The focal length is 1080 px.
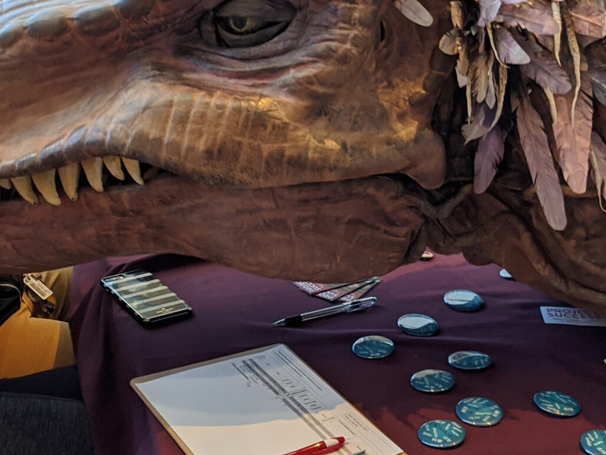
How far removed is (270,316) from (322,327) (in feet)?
0.32

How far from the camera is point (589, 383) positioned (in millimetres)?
1711

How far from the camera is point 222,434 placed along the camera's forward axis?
1.55 meters

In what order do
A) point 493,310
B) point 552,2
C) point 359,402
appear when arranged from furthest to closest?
1. point 493,310
2. point 359,402
3. point 552,2

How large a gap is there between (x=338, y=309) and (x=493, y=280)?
34 centimetres

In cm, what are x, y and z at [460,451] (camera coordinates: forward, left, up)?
(155, -22, -31)

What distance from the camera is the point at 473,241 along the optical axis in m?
1.60

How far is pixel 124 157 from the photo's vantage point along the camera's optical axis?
4.70 feet

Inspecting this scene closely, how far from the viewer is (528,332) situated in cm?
187

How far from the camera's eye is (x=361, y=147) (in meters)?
1.44

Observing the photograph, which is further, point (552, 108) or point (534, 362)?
point (534, 362)

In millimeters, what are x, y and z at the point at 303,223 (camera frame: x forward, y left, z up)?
(1503, 0, 6)

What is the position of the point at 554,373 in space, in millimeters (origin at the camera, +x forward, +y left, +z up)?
(1739, -389, -223)

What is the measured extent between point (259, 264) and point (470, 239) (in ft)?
1.03

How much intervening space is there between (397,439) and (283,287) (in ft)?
1.78

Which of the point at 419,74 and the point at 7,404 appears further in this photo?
the point at 7,404

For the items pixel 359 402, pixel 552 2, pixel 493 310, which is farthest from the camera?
pixel 493 310

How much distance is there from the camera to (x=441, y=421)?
1.61m

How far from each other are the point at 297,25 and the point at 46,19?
35 centimetres

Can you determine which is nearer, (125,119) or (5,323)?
(125,119)

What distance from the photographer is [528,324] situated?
6.23 ft

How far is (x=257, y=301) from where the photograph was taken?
1987 mm

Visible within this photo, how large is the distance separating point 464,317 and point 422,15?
0.66 m
